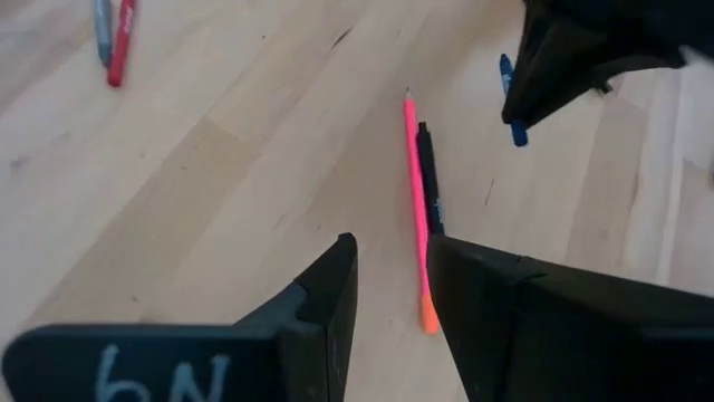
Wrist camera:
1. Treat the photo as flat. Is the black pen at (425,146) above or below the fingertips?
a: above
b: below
a
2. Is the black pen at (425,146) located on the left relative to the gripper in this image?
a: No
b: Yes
a
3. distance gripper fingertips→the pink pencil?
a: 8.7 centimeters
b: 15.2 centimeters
b
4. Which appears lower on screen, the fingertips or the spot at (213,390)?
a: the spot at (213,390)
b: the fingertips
a
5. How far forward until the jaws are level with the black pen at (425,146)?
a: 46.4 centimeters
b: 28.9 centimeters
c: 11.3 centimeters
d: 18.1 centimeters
d
